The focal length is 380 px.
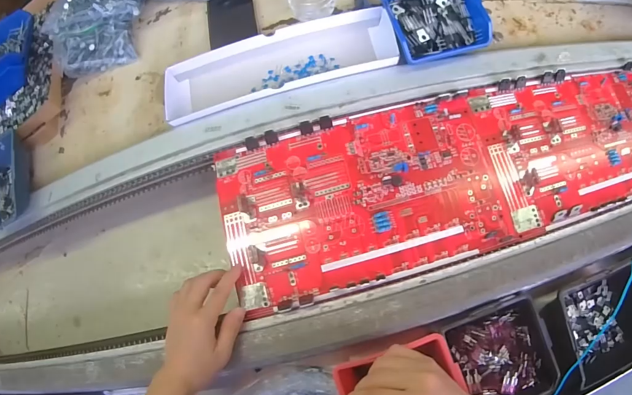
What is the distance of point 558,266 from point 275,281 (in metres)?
0.311

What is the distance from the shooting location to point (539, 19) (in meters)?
0.451

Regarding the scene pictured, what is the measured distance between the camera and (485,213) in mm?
384

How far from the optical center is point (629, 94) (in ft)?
1.291

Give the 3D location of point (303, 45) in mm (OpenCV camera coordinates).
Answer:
(-24, -198, 473)

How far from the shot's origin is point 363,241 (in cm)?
39.8

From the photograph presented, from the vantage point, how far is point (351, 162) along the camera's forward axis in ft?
1.387

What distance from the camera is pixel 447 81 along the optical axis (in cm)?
42.5

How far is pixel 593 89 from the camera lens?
40.0cm

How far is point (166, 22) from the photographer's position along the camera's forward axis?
0.517 metres

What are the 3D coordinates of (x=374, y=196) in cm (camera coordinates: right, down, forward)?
(6.3, -0.1, 40.9)

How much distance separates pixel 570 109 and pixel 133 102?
1.993 ft

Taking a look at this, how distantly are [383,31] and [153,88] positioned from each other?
33.3 centimetres

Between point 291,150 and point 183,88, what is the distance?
0.621ft

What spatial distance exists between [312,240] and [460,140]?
0.204 metres

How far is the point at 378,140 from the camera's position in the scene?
1.398 feet

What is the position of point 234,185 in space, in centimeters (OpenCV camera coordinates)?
(-9.7, -1.4, 43.5)
